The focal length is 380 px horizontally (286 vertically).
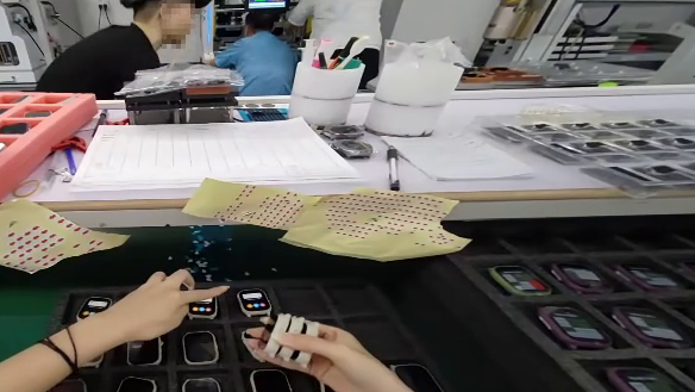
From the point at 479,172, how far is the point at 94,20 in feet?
10.626

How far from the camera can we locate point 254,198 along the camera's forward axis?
14.42 inches

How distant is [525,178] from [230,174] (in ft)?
0.990

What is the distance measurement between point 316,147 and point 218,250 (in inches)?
11.52

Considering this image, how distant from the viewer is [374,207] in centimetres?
43.2

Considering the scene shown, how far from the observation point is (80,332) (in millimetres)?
275

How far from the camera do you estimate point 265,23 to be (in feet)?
7.223

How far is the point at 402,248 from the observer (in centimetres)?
48.0

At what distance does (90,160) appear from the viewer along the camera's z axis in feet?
1.197

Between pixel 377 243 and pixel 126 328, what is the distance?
29.1 centimetres

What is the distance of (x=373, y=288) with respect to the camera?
58.3 cm

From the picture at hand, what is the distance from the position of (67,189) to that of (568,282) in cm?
53.1

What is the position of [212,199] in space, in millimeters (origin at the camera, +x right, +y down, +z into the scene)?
(-120, 4, 344)

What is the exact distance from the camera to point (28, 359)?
0.235 meters

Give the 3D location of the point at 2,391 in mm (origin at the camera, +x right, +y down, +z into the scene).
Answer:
(-241, 198, 207)

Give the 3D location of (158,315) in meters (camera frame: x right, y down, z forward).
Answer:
(-0.173, 0.157, 0.334)

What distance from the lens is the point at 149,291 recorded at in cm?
36.4
